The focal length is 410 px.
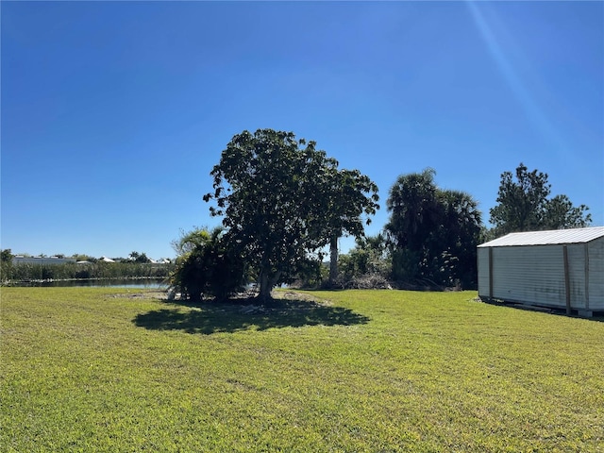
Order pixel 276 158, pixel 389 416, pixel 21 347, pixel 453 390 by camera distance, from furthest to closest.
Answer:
pixel 276 158 → pixel 21 347 → pixel 453 390 → pixel 389 416

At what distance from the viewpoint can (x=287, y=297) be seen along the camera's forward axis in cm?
1519

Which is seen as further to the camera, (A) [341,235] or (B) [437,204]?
(B) [437,204]

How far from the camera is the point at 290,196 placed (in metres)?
13.0

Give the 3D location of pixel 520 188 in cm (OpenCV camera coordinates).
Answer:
(1552, -272, 2941)

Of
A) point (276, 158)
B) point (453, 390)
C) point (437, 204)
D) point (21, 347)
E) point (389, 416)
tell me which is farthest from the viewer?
point (437, 204)

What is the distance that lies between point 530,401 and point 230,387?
10.3ft

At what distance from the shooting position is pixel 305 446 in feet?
10.7

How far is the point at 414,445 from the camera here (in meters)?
3.29

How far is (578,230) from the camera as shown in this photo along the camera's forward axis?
43.9 feet

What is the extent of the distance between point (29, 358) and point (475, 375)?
5.65 metres

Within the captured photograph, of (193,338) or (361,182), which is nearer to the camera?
(193,338)

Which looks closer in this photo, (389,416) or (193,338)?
(389,416)

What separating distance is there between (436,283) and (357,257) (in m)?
4.96

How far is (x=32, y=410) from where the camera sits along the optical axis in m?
3.79

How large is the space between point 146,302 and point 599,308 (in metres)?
12.8

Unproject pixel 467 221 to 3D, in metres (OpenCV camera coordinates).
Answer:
(10.95, -0.34, 27.36)

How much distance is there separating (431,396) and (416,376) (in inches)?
27.9

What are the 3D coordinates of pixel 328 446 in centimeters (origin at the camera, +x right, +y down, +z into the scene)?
(21, 173, 326)

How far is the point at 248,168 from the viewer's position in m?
13.1

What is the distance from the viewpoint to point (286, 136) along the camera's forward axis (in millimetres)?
13156

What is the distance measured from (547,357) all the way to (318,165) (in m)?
8.51

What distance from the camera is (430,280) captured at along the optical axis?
81.7ft
